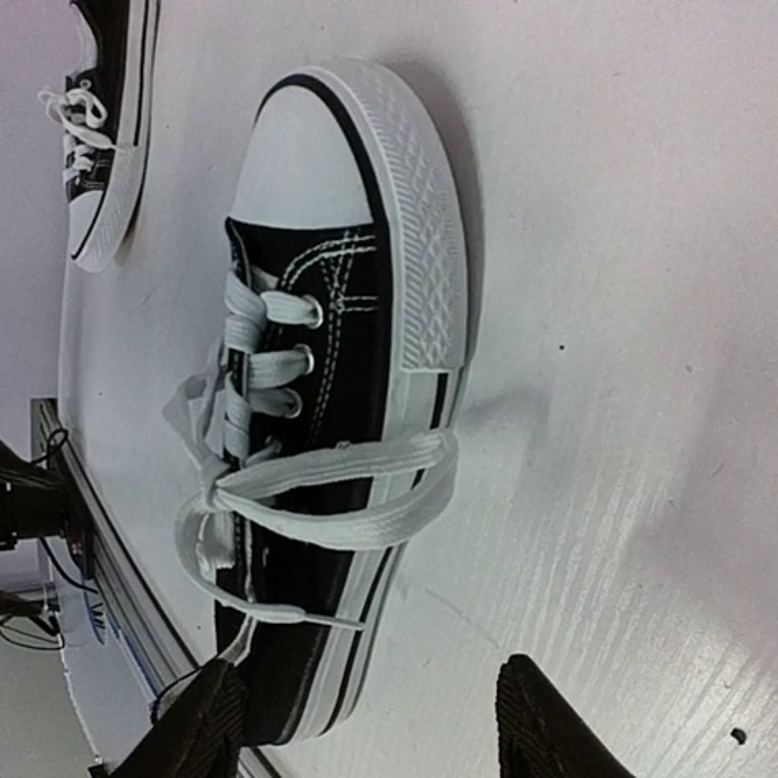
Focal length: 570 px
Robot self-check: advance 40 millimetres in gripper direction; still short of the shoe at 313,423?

Yes

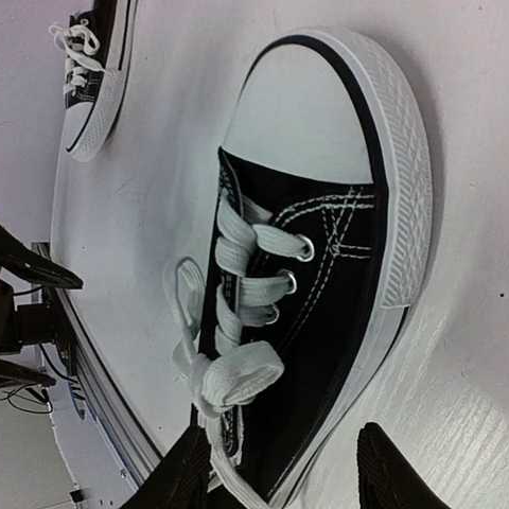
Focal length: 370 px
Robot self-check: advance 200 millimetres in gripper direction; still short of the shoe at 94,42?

Yes

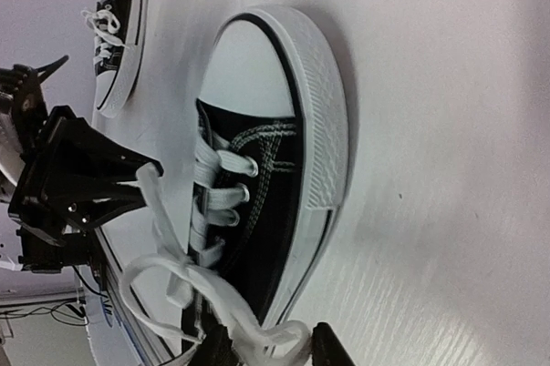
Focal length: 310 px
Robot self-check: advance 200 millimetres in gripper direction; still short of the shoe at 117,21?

Yes

